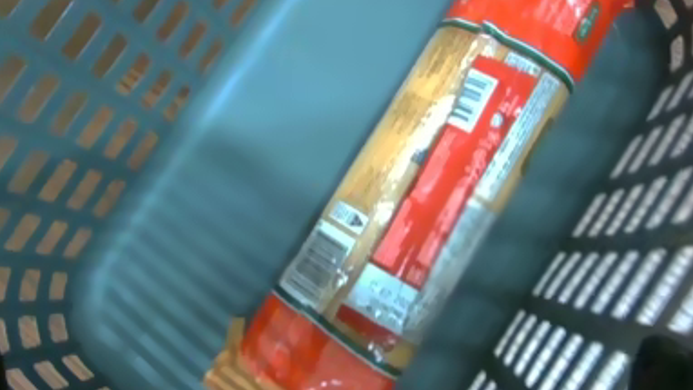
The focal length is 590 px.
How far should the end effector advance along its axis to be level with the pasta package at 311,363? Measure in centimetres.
Approximately 16 cm.

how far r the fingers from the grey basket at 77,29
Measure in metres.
Approximately 0.23 m.

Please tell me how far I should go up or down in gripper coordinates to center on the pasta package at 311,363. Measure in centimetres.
Down: 16 cm.

